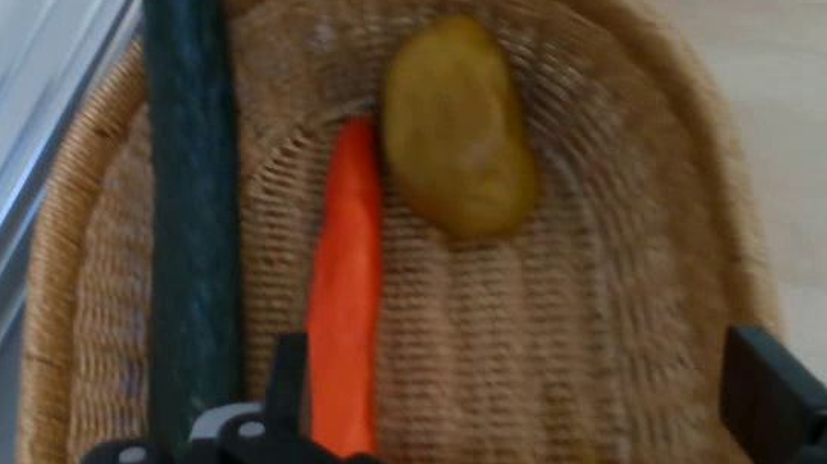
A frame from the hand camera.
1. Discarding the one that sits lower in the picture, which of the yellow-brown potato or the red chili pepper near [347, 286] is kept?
the yellow-brown potato
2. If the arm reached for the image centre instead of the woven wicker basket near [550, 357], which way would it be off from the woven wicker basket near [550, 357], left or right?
left
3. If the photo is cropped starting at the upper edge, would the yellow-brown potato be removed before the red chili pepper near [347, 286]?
yes
